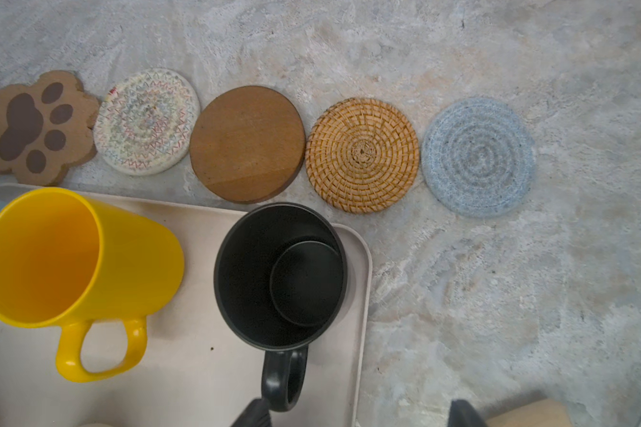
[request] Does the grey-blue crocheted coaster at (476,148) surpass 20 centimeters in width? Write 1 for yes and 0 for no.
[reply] 0
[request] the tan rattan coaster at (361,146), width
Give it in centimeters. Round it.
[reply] 11 centimeters.
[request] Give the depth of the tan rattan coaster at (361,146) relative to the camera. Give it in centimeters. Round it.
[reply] 30 centimeters.
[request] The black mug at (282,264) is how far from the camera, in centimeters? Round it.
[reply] 28 centimeters.
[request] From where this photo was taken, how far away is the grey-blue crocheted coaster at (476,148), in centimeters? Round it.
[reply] 30 centimeters.
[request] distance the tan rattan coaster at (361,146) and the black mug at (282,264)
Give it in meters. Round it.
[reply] 0.12 meters.
